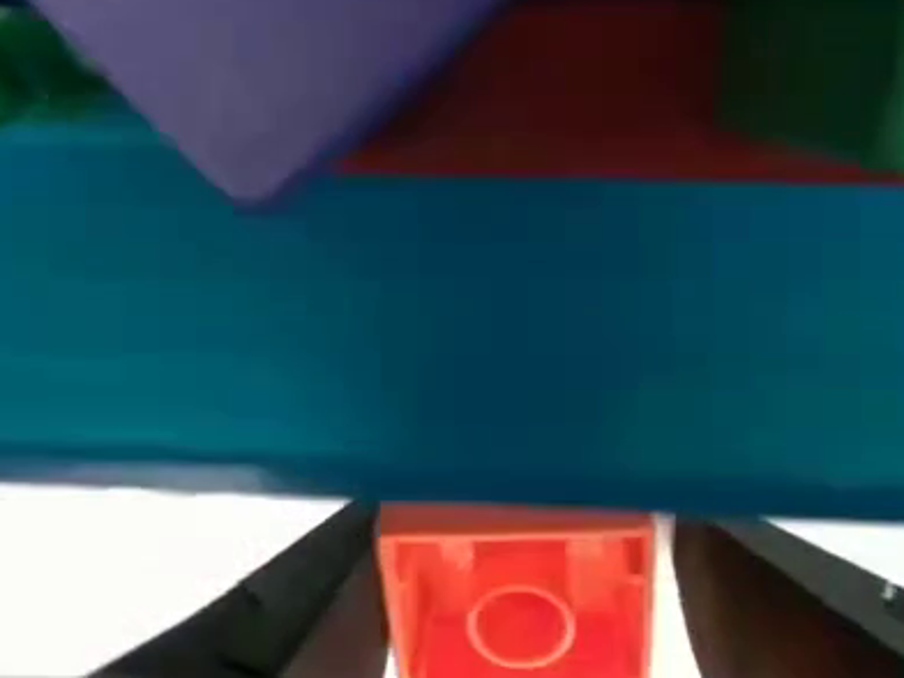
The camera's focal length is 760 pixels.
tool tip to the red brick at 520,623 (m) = 0.020
